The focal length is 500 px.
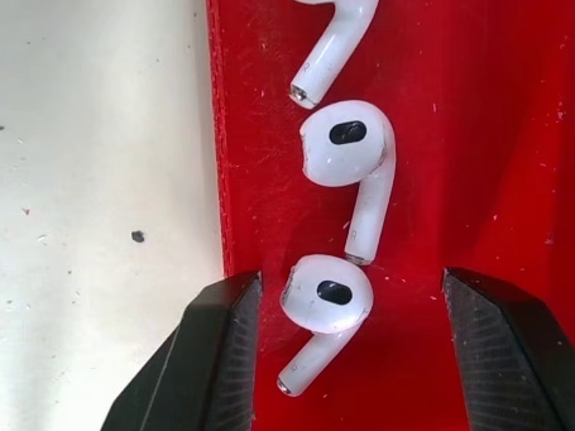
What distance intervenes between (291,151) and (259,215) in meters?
0.02

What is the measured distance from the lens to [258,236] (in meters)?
0.11

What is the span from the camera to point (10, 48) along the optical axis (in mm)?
111

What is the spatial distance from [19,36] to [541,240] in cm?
12.5

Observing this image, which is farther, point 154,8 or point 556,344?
point 154,8

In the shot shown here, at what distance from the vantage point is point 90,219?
11.8cm

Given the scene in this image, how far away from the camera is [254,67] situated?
0.351ft

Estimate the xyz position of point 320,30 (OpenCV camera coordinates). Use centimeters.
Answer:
(0.7, -3.8, 10.5)

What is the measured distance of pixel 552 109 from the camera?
110mm

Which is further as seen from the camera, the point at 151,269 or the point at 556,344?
the point at 151,269

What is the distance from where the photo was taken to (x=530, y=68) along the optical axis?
109 mm

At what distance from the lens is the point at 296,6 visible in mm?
104

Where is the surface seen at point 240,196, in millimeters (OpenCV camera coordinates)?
(-10, -4, 112)

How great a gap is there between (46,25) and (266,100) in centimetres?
4.9

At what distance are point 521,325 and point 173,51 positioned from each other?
0.287ft

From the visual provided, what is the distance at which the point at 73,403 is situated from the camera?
12.6cm

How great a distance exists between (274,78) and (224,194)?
0.03 meters

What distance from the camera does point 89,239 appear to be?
0.390 feet

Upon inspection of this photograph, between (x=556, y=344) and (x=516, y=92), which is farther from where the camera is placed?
(x=516, y=92)

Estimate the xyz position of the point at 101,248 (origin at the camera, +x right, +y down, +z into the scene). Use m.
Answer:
(-0.043, 0.008, 0.119)
